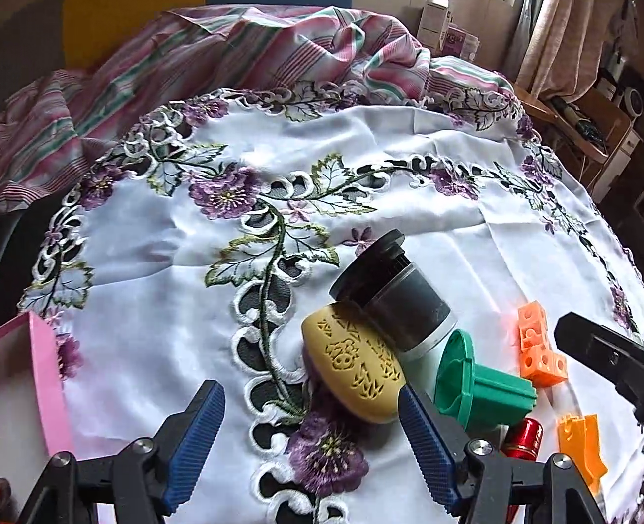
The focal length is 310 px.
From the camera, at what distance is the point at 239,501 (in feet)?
0.368

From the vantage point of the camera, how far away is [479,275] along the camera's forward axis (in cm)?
23.1

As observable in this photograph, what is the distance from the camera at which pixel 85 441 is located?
0.368 feet

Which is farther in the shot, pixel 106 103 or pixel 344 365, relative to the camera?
pixel 106 103

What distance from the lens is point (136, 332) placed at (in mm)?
162

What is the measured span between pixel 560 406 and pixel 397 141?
314 mm

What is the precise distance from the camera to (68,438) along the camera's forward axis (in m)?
0.105

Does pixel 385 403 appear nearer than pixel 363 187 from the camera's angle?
Yes

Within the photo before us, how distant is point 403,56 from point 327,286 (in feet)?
1.259

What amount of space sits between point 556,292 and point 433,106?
0.302 m

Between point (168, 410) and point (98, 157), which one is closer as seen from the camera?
point (168, 410)

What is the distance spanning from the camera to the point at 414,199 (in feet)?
0.889

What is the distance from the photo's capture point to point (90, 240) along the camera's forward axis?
0.199 m

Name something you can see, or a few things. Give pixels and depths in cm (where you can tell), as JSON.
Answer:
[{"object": "pink box", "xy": [47, 384]}, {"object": "dark cylinder", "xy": [393, 294], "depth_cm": 16.0}, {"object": "white embroidered cloth", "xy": [412, 195], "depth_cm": 27.6}, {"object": "rumpled striped sheet", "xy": [214, 55], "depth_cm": 36.6}]

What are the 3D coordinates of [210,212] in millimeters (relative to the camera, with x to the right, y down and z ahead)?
(-88, -41, 232)

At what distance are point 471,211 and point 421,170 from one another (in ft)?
0.229

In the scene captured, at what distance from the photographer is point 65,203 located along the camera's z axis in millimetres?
226

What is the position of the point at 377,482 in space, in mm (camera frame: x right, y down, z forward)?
(31, 115, 129)
